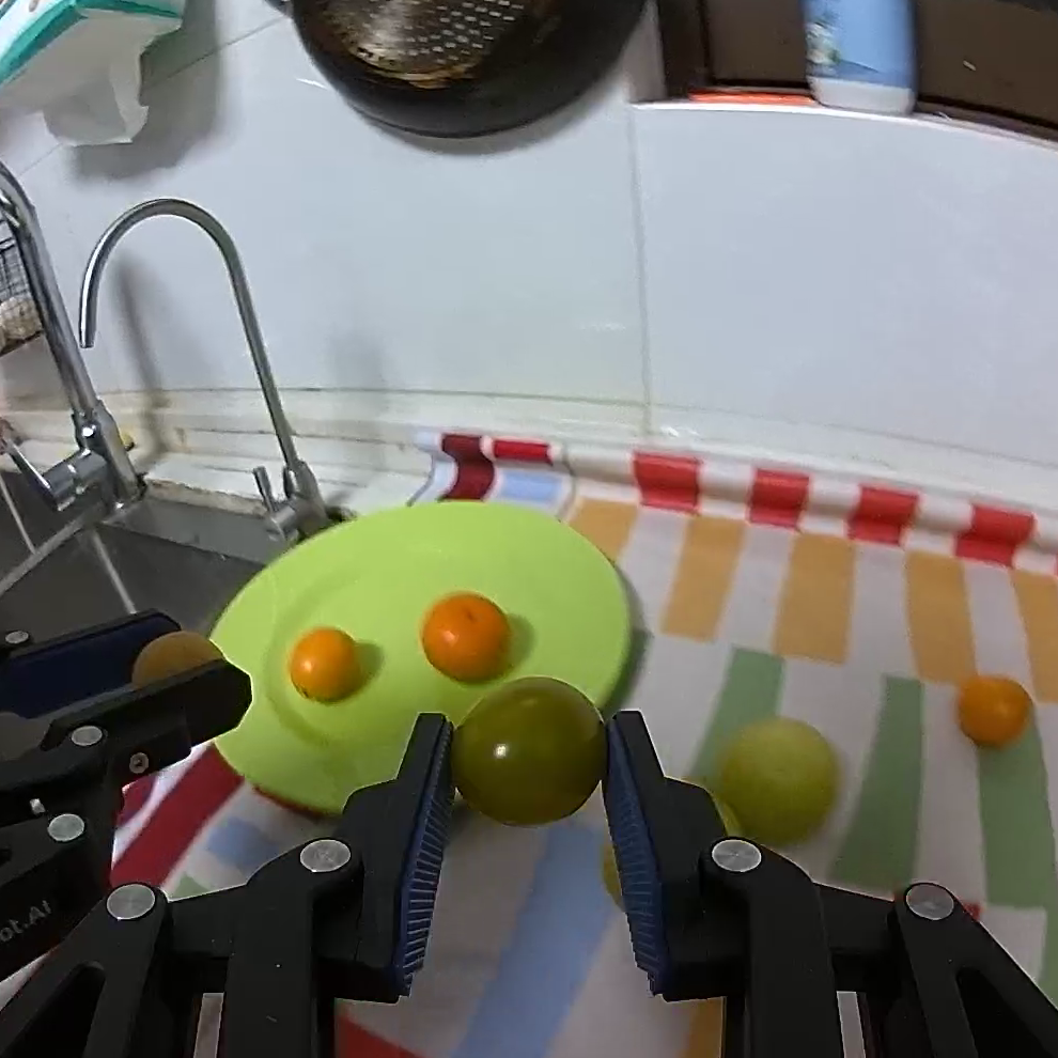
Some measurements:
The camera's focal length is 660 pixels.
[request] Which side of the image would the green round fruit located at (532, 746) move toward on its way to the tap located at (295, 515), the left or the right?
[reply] Left.
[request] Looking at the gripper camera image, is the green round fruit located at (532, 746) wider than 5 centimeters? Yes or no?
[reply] No.
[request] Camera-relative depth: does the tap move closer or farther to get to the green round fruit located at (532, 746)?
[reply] Closer.
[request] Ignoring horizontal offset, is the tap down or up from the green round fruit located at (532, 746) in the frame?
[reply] Up.
